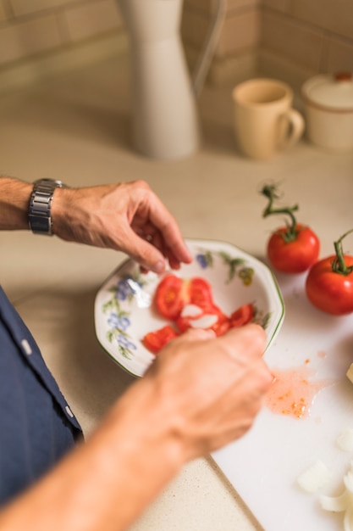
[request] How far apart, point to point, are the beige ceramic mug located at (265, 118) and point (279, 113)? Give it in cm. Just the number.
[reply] 2.1
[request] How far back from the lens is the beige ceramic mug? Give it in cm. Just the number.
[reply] 116.5
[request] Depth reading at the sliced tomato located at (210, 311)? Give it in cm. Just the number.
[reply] 96.4
